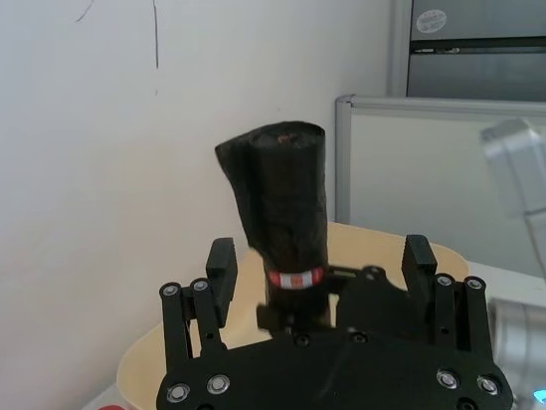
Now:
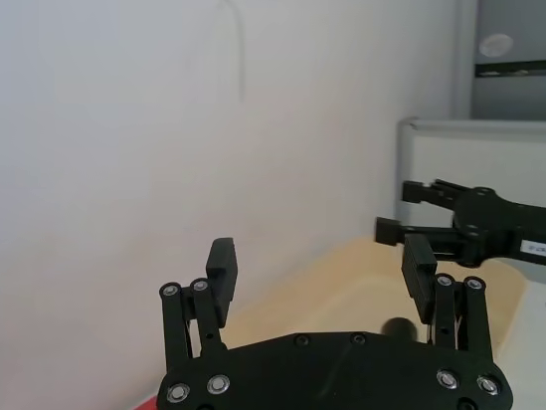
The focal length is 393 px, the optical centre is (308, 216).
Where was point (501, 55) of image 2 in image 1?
[436, 31]
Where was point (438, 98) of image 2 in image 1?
[374, 73]
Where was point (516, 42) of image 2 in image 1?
[450, 18]
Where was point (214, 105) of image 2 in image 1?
[121, 73]
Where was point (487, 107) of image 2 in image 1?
[422, 85]
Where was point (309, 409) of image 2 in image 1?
on the gripper
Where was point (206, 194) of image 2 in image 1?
[117, 180]
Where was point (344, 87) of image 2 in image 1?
[277, 57]
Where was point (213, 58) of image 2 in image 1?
[116, 12]
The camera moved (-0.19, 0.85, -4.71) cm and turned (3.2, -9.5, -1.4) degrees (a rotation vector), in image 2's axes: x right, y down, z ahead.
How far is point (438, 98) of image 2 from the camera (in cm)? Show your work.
Match in image 1: (374, 73)
Lens distortion: small
Without the rotation = (374, 73) rotated by (-3.2, 9.5, 1.4) degrees = (445, 94)
Disparity in x = 445 - 438 = 7 px, too small to triangulate
Depth ~ 85.2 cm
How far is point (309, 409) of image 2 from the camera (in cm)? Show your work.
Match in image 1: it moves with the camera, so can't triangulate
Depth ~ 10.1 cm
